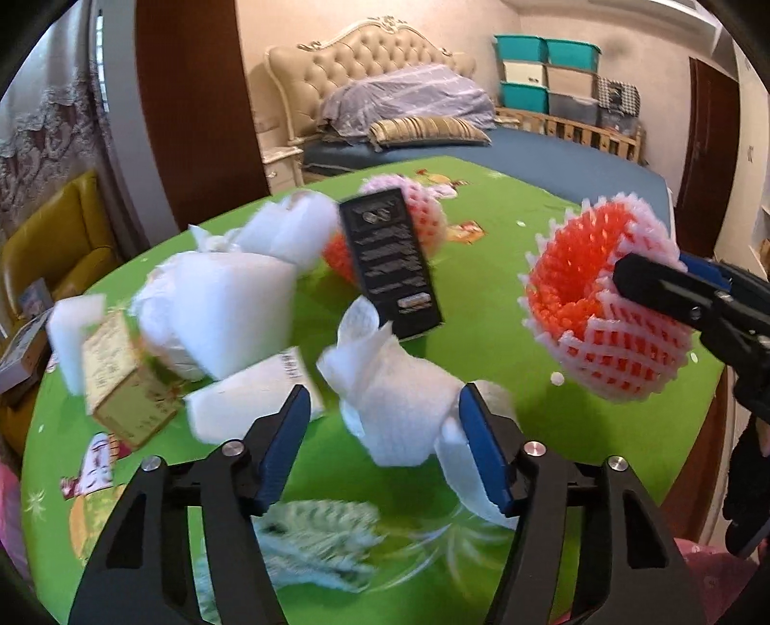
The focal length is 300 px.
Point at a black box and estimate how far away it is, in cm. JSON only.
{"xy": [388, 262], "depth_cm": 14.8}
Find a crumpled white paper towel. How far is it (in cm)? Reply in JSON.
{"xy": [400, 404], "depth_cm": 10.4}
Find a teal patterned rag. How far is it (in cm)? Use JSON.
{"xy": [313, 543], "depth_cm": 9.4}
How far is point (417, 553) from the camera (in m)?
0.092
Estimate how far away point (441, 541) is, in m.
0.095
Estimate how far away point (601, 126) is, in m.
1.849
